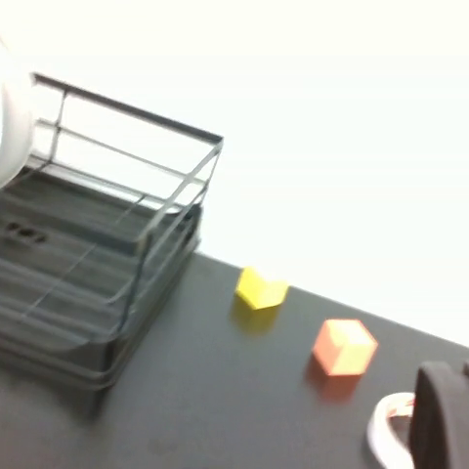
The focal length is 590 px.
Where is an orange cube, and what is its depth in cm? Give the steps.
Position in the image: (343, 349)
Edges: (331, 378), (356, 320)
Size in pixels = √((356 - 331)² + (378 - 320)²) = 63 px
Actual size ≈ 6.3 cm
Distance = focal length × actual size / size in pixels = 590 × 6.3 / 63 = 59.0 cm
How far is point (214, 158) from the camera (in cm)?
68.9
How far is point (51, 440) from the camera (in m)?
0.41
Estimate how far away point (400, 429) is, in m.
0.53
